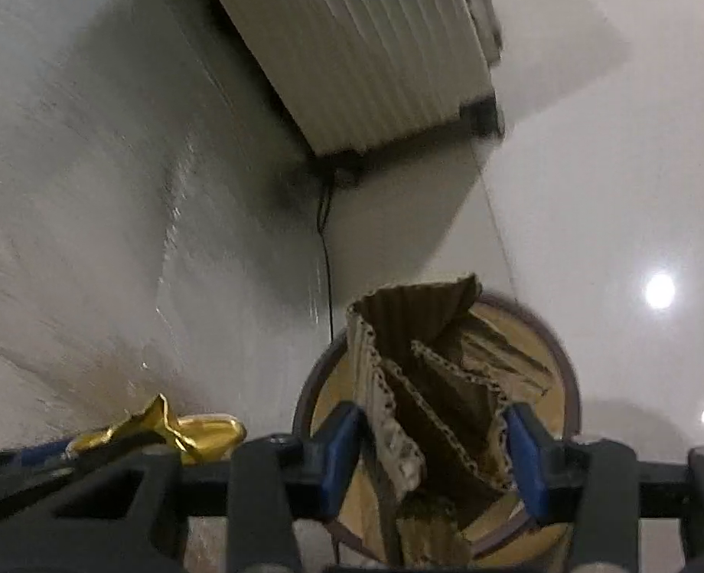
- gold wrapper position in the image: (172, 429)
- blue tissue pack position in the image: Not visible
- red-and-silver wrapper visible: No
